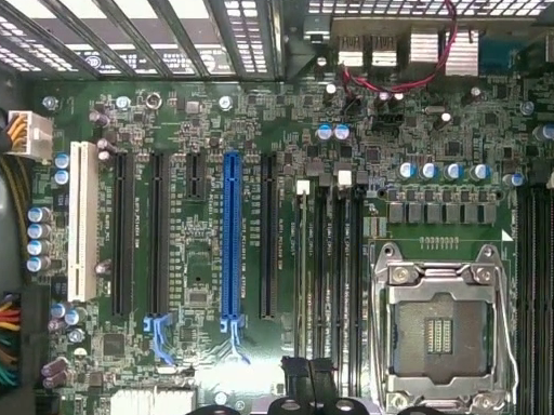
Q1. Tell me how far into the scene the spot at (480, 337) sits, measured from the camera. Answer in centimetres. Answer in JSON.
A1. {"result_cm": 23.2}

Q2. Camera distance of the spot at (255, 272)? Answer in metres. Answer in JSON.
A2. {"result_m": 0.240}

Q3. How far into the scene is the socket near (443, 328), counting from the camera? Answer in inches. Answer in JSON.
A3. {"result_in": 9.2}

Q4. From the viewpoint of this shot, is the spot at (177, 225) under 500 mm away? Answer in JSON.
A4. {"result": true}

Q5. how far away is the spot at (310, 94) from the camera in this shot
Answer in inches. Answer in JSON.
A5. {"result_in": 9.6}

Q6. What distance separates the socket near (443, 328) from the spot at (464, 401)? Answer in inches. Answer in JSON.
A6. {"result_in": 1.7}

